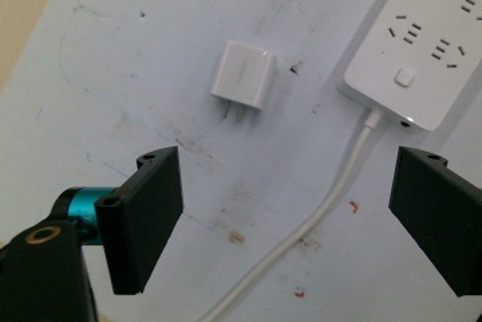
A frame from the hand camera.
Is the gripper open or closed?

Open

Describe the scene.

A black two-fingered gripper is open above a pale, scuffed tabletop with stains and small red bits on it. A small white plug adapter lies between and beyond the fingers. A white power strip with a white cord sits at the upper right.

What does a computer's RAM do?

Temporarily holds data in use

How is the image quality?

Slightly soft and grainy

How wide is the small white plug adapter at (243, 75) from the gripper's point of view in mm? Reply in plain English.

Probably around 49 mm.

